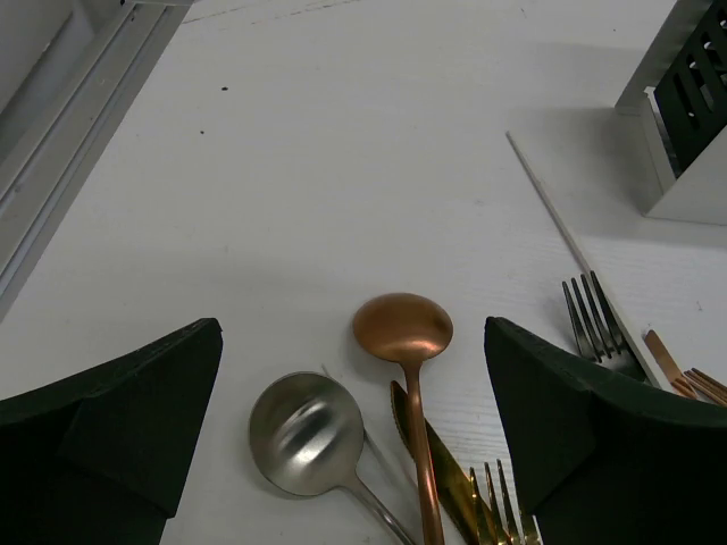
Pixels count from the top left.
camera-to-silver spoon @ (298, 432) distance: 18.1 cm
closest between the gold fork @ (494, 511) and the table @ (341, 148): the gold fork
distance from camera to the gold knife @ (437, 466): 19.1 cm
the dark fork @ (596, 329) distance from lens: 22.6 cm
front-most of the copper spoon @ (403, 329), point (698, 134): the copper spoon @ (403, 329)
